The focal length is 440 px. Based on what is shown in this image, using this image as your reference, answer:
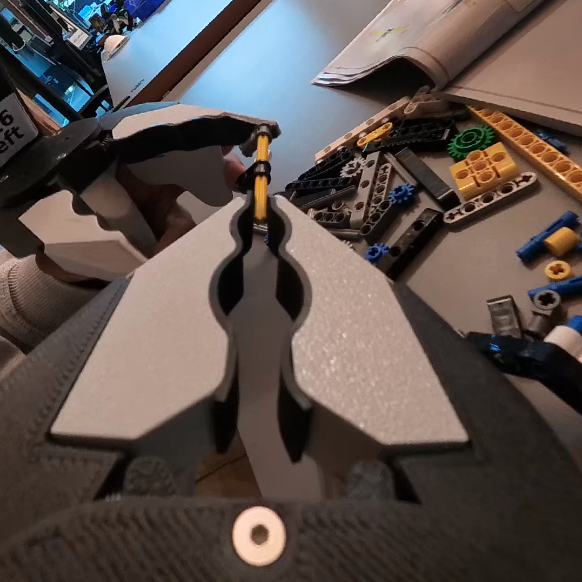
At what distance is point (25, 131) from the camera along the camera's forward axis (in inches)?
9.13

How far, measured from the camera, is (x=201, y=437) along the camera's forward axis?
2.90 inches

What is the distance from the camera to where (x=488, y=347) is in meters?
0.13

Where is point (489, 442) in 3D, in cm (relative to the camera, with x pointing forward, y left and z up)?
(6.9, -2.9, -2.1)

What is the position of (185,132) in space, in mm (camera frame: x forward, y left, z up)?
(198, 52, 77)

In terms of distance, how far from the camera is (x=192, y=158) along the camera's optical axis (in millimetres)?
215

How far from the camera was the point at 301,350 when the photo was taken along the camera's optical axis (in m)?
0.08

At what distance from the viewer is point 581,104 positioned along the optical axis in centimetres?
18.2

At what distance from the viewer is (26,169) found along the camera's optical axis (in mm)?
221

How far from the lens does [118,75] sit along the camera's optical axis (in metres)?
1.04

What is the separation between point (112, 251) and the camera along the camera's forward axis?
15.7cm

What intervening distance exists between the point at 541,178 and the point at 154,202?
0.644ft

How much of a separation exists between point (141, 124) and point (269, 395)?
0.490 ft

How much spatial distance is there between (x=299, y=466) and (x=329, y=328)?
11.3 centimetres

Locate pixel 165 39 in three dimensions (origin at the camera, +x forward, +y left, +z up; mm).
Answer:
(931, 295, 591)
